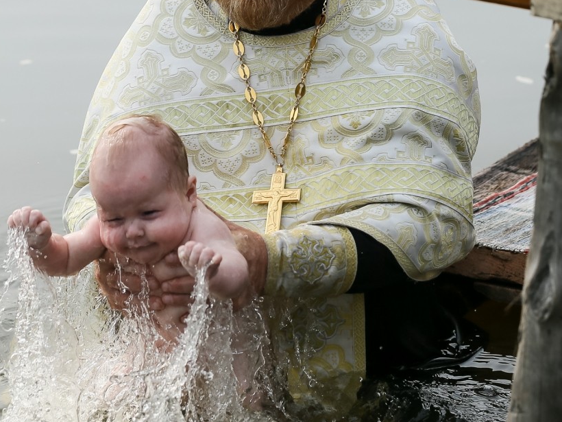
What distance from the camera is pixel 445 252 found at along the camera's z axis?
4616 mm

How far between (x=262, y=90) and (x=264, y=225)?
496 millimetres

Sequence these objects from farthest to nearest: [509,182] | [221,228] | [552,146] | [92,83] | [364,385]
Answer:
[92,83] > [509,182] > [364,385] > [221,228] > [552,146]

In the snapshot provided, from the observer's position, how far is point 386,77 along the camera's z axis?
15.9 ft

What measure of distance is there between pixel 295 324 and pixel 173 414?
556mm

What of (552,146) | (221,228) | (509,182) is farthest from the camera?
(509,182)

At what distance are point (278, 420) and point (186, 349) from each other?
0.57 m

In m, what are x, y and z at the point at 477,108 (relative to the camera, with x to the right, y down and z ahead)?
(0.72, -0.38, 5.14)

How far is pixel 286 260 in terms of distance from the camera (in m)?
4.24

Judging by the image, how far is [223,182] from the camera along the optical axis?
190 inches

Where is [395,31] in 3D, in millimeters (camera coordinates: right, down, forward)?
(403, -632, 4945)

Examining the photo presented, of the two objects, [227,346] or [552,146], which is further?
[227,346]

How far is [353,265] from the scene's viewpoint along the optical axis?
4364 mm

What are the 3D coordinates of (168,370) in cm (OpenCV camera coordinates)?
(-34, 48, 428)

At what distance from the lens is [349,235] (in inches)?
173

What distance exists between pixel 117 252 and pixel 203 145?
786mm

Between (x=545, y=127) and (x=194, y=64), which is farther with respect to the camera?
(x=194, y=64)

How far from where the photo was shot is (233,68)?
4901 millimetres

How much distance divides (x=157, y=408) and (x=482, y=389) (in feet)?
4.45

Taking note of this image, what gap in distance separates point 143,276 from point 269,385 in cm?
59

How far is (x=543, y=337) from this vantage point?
11.1 ft

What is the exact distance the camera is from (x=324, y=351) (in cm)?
469
